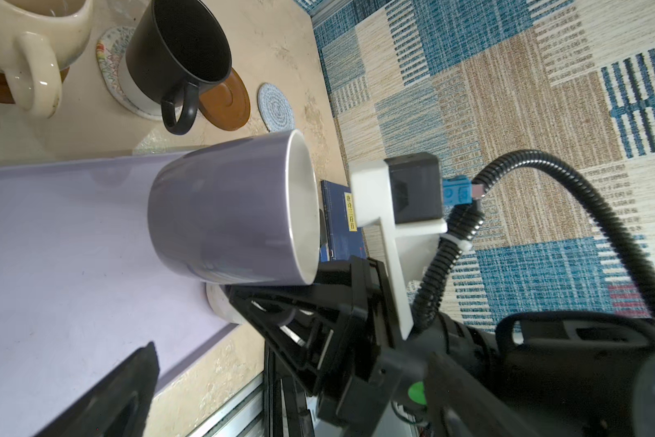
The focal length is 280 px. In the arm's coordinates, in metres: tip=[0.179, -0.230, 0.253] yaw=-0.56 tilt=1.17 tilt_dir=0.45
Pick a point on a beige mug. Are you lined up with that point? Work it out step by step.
Beige mug: at (14, 19)
Spot straight below the gripper: (73, 352)
Offset right in the picture ≈ -0.106 m
Offset up in the picture ≈ 0.177 m
Picture right, in the arm's axes = (cos(yaw), sin(yaw)) = (cos(-0.56), sin(-0.56)) = (0.847, -0.531)
Picture up, in the arm's axes = (-sin(yaw), cos(yaw)) = (0.531, 0.847)
Move = offset right * picture right + offset up * picture up = -0.106 * (0.847, -0.531) + 0.177 * (0.531, 0.847) = (0.004, 0.206) m
New position = tip + move = (0.179, -0.230) + (0.004, 0.206) = (0.183, -0.024) m
Distance to move = sqrt(0.004^2 + 0.206^2) = 0.206 m
Lined up (within 0.02 m)? 0.206 >= 0.02, so no
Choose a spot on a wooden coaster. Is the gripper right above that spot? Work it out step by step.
Wooden coaster: at (224, 106)
Spot straight below the gripper: (73, 352)
Offset right in the picture ≈ 0.102 m
Offset up in the picture ≈ 0.310 m
Picture right, in the arm's axes = (cos(yaw), sin(yaw)) = (cos(-0.56), sin(-0.56)) = (0.847, -0.531)
Picture up, in the arm's axes = (-sin(yaw), cos(yaw)) = (0.531, 0.847)
Move = offset right * picture right + offset up * picture up = 0.102 * (0.847, -0.531) + 0.310 * (0.531, 0.847) = (0.251, 0.208) m
New position = tip + move = (0.179, -0.230) + (0.251, 0.208) = (0.430, -0.022) m
Distance to move = sqrt(0.251^2 + 0.208^2) = 0.326 m
Lined up (within 0.02 m)? 0.326 >= 0.02, so no
